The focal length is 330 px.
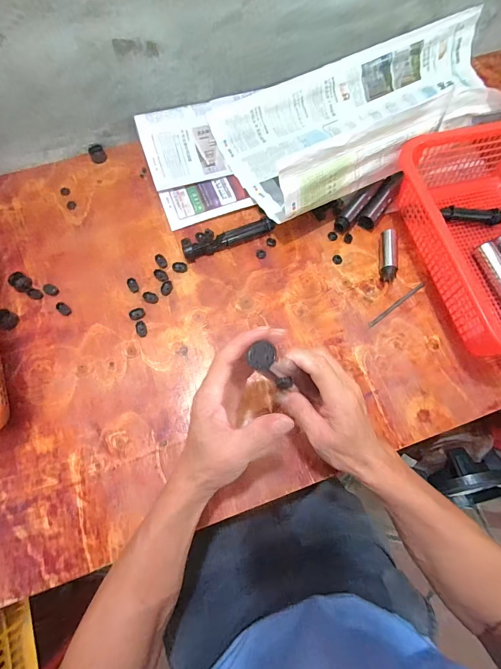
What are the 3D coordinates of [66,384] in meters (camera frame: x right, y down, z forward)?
(-0.245, 0.067, 0.431)

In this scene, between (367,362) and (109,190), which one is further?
(109,190)

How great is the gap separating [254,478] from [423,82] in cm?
75.0

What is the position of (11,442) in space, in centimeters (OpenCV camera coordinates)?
(-30.4, 13.8, 40.8)

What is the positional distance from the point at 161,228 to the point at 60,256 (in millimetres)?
158

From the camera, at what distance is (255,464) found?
0.409 meters

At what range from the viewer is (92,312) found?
46.7cm

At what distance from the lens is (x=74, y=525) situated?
375 mm

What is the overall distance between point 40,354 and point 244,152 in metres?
0.445

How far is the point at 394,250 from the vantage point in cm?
50.0

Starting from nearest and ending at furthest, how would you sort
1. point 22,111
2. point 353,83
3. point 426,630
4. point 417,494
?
1. point 417,494
2. point 426,630
3. point 22,111
4. point 353,83

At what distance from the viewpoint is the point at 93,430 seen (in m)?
0.412

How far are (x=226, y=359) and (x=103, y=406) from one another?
0.236m

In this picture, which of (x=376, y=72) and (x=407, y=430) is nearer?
(x=407, y=430)

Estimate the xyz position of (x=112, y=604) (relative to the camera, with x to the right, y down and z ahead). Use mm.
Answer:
(-124, 242, 286)

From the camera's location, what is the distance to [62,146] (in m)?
0.532

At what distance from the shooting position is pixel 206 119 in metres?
0.545

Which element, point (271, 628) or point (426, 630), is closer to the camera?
point (271, 628)

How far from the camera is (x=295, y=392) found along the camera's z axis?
0.324 m

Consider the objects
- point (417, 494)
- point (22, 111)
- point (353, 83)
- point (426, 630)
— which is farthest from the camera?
point (353, 83)

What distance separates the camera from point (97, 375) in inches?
17.20

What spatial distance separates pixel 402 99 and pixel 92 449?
2.515 feet

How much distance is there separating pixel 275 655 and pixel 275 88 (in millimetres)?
771
